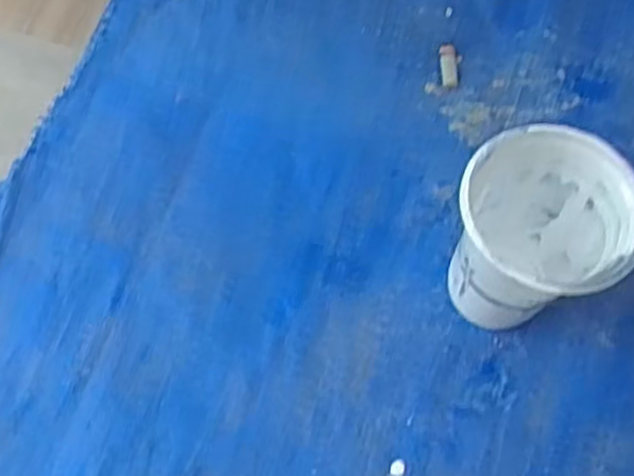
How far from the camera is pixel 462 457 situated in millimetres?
440

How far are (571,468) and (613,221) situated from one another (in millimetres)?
150

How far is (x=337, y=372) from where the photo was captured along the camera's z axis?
45.7 cm

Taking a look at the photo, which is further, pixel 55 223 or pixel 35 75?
pixel 35 75

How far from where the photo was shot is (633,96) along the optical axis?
52.6cm

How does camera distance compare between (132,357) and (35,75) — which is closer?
(132,357)

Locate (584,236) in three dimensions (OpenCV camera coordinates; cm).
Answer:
(14.7, -0.1, 41.5)

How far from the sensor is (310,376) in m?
0.456

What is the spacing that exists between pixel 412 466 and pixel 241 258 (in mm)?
166

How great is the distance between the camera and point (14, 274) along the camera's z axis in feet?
1.574

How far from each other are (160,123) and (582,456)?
0.343 m

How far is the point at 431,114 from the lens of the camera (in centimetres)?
52.2

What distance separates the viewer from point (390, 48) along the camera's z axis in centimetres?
54.3

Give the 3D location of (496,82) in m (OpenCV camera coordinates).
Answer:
(0.126, -0.110, 0.531)

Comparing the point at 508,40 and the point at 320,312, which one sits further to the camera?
the point at 508,40

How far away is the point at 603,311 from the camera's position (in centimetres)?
46.5

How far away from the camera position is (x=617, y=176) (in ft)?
1.245

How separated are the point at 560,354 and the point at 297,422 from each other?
0.164 m

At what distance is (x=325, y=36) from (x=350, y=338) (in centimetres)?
22.3

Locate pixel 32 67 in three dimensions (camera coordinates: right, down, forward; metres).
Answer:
(-0.211, -0.126, 0.546)

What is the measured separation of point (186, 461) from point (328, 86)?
0.885 feet
